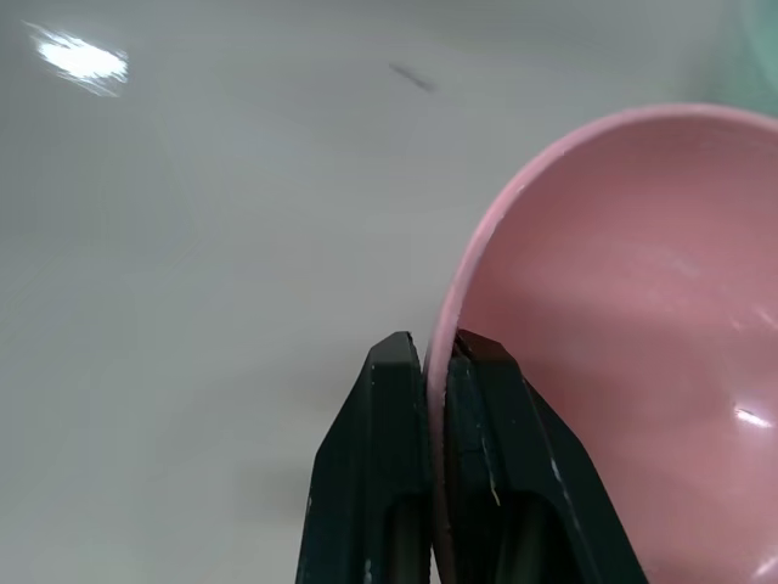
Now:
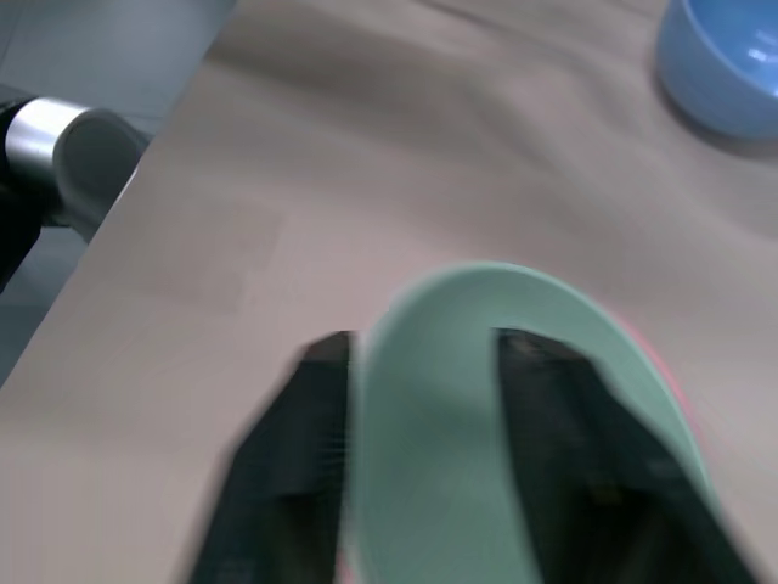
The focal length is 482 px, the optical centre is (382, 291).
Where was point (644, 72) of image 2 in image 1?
out of view
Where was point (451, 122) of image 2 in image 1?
out of view
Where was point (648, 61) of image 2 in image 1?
out of view
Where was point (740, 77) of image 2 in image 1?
out of view
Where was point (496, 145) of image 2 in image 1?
out of view
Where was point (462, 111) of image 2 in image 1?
out of view
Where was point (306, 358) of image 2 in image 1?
on the gripper
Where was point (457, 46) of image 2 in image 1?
out of view
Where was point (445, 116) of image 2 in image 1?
out of view
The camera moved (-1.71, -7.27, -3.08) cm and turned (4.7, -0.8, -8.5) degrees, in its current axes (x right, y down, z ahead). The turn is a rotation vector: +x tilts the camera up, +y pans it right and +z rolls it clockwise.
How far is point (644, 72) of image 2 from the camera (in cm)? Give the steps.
In image 1: out of view, so can't triangulate
Depth ≈ 34.5 cm
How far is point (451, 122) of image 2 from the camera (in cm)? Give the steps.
In image 1: out of view, so can't triangulate
Depth ≈ 28.2 cm
